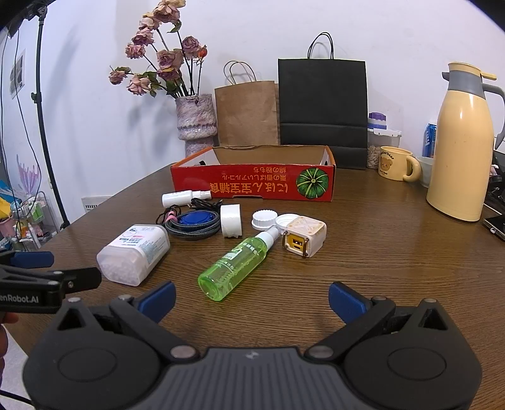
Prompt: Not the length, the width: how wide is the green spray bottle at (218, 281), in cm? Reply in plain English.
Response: Measured across, the green spray bottle at (218, 281) comes to 3.2 cm.

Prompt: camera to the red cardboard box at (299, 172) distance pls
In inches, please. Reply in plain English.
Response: In camera coordinates, the red cardboard box at (299, 172) has a depth of 16.1 in.

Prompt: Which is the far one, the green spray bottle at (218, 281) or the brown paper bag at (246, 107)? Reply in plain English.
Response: Of the green spray bottle at (218, 281) and the brown paper bag at (246, 107), the one sitting further away is the brown paper bag.

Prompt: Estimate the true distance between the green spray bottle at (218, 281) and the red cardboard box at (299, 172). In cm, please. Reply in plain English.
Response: The actual distance between the green spray bottle at (218, 281) and the red cardboard box at (299, 172) is close to 26.8 cm.

